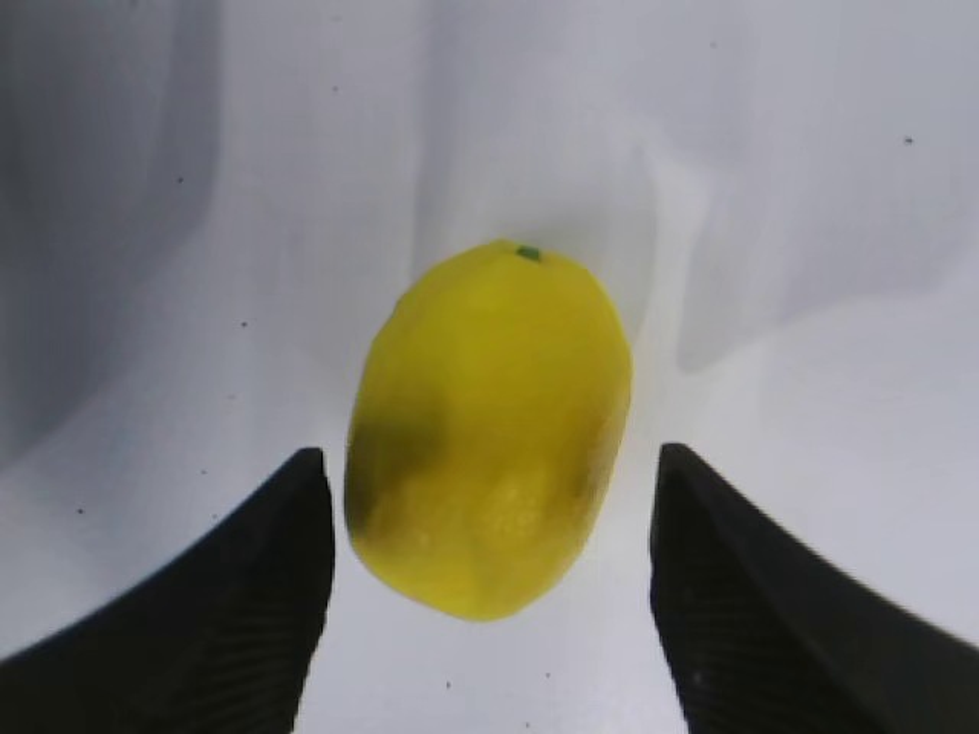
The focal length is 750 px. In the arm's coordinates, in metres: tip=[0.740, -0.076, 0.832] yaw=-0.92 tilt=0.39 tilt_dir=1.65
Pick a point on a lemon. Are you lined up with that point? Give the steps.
Lemon: at (490, 430)
Going straight down, the gripper lands at: (486, 497)
Error right in the picture ≈ 0.000 m
Error up in the picture ≈ 0.012 m
Picture right, in the arm's axes = (cos(yaw), sin(yaw)) = (cos(-0.92), sin(-0.92)) = (0.606, -0.796)
Picture up, in the arm's axes = (-sin(yaw), cos(yaw)) = (0.796, 0.606)
Move = error right × picture right + error up × picture up = 0.000 × (0.606, -0.796) + 0.012 × (0.796, 0.606) = (0.010, 0.007) m
Target = tip + move = (0.740, -0.076) + (0.010, 0.007) = (0.750, -0.069) m
Length of the move = √(0.010² + 0.007²) = 0.012 m
Lined up (within 0.02 m)? 0.012 < 0.02, so yes
